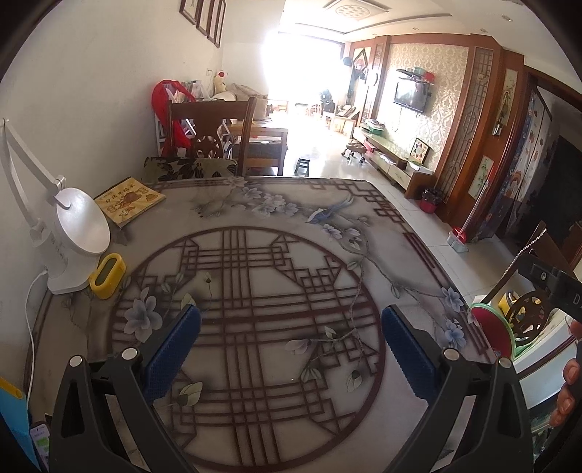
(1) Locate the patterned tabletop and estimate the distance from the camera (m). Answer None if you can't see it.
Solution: <276, 262>, 0.40 m
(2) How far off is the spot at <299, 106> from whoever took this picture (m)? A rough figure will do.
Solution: It's 4.44 m away.
